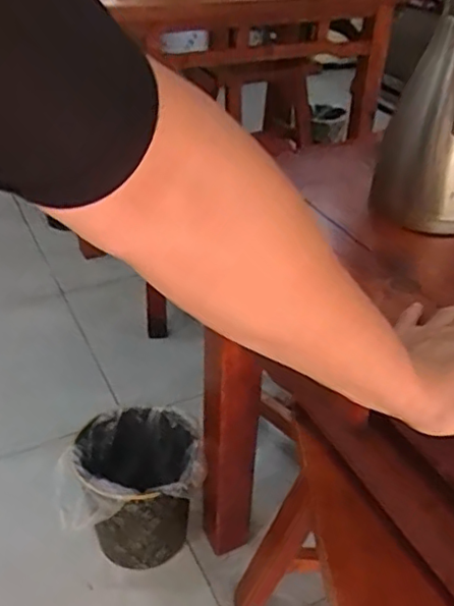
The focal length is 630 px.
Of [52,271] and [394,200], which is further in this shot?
[52,271]

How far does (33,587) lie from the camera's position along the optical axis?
44.85 inches

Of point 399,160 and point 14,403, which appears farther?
point 14,403

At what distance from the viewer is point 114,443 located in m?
1.18

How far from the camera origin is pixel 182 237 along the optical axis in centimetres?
33.1

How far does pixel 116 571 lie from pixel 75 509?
0.19m

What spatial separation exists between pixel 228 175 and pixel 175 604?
99.7 centimetres

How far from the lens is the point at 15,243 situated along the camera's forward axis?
2212mm

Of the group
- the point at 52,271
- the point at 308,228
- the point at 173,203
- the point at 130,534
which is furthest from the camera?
the point at 52,271

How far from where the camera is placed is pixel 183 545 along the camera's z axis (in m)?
1.20

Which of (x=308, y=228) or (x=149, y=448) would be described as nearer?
(x=308, y=228)

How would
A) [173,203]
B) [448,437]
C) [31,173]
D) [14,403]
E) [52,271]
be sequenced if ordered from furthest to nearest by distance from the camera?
[52,271] → [14,403] → [448,437] → [173,203] → [31,173]

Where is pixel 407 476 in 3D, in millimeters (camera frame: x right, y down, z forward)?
(171, 164, 588)

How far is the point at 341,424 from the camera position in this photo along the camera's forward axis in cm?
64.1

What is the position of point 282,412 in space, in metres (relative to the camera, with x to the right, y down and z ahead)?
(0.116, 0.230, 1.308)

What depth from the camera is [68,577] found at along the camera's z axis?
114.8cm

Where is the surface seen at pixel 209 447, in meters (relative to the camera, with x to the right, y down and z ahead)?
(-0.031, 0.250, 1.079)

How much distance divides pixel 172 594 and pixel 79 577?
176 millimetres

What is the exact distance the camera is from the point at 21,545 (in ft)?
3.96

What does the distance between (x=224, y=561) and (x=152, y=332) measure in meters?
0.75

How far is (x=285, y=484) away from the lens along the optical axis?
1.34m

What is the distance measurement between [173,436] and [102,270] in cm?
94.1

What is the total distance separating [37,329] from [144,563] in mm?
917
